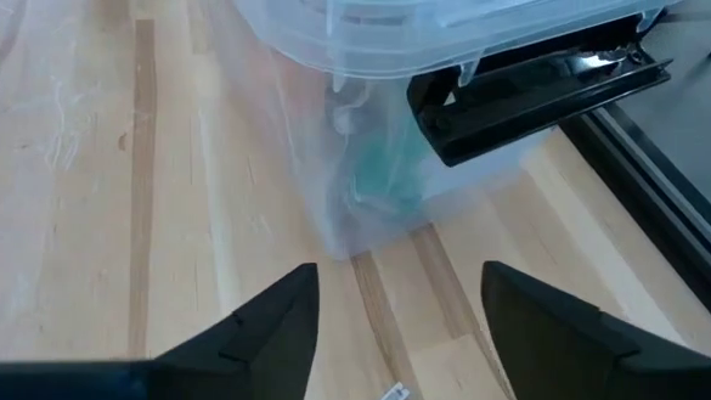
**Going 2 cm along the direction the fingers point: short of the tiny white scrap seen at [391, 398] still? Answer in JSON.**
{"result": true}

